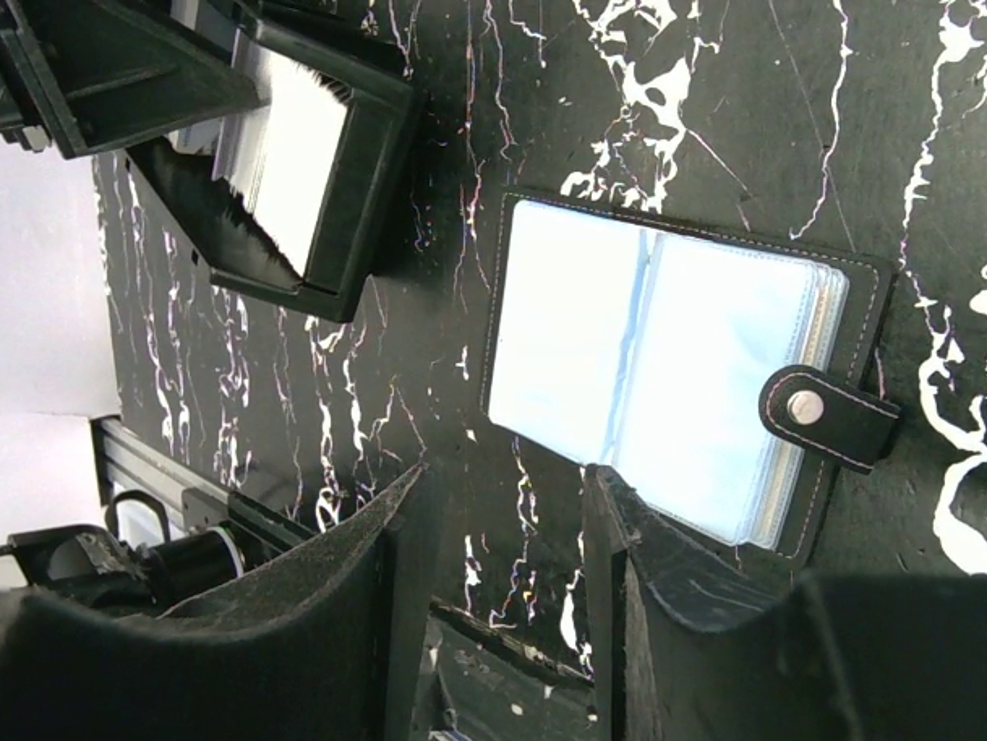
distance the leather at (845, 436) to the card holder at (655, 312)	7.8 cm.
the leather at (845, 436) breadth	2.2 cm.
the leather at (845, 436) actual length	4.0 cm.
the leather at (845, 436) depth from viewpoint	20.1 cm.
